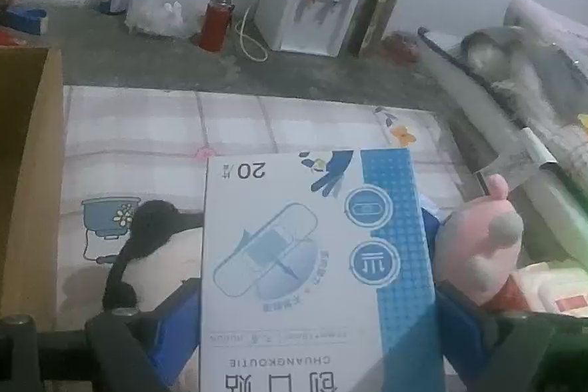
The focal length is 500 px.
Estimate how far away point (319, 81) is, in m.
1.593
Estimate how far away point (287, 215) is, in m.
0.141
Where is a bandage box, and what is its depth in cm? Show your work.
Position in the image: (321, 286)
Endpoints: (201, 288), (433, 288)
Span in the image = 433 - 201 = 232 px
Real span ~ 6.3 cm
Depth = focal length * real span / span in the image = 500 * 6.3 / 232 = 13.6 cm
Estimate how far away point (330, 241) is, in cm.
13.7
